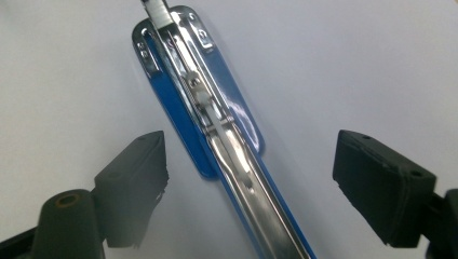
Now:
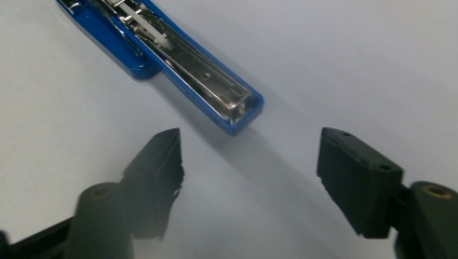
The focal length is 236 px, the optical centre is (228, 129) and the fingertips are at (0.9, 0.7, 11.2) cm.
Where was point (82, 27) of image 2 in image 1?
[157, 93]
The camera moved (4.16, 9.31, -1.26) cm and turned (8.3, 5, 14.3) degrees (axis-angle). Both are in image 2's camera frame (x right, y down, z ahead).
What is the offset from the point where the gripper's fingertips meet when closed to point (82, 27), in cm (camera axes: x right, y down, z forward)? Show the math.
Match in image 1: (157, 93)
Lens distortion: small
With the camera's turn undone = (157, 93) rotated by (-8.3, -5, -14.3) degrees = (132, 148)
Parallax in y = 148 - 27 = 121 px
Pixels from centre = 148 - 129 = 19 px
Depth = (focal length * move down - pixels from centre * move ahead) / parallax = (236 * 9.31 - 19 * (-1.26)) / 121 = (2197.16 - (-23.94)) / 121 = 2221.1 / 121 = 18.4 cm
Right of the camera ≈ -11.6 cm
Down from the camera ≈ -8.0 cm
From the fingertips = (right, down, depth) - fingertips = (-11.6, -8.0, 18.4) - (0.9, 0.7, 11.2) = (-12.5, -8.7, 7.2) cm
Would closing now pinch that exact spot? no
